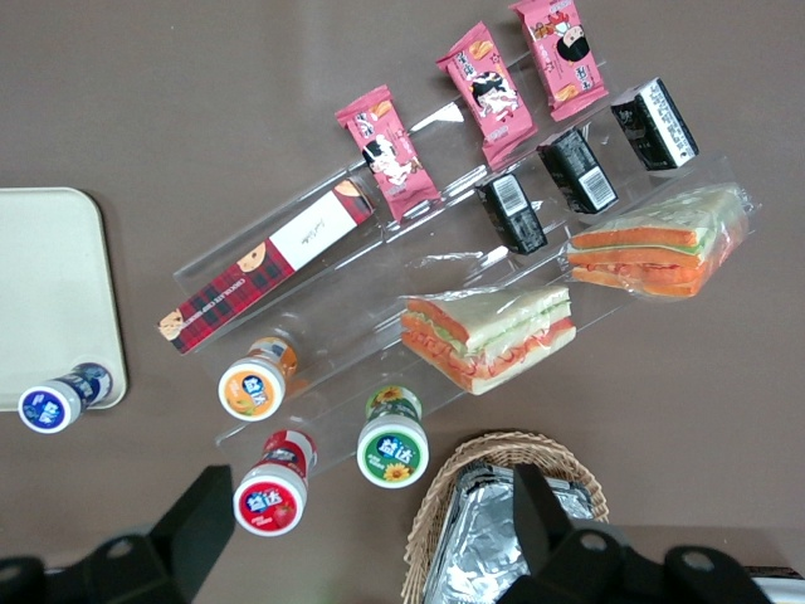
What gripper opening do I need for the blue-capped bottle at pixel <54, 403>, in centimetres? Approximately 4.9 cm.
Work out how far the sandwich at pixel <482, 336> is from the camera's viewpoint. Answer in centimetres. Approximately 32.6 cm.
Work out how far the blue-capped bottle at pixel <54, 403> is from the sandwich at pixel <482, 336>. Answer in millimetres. Approximately 475 mm.
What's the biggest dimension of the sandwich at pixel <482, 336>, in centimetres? Approximately 14.5 cm.
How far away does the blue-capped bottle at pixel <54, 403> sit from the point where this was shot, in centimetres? Approximately 51.3 cm.
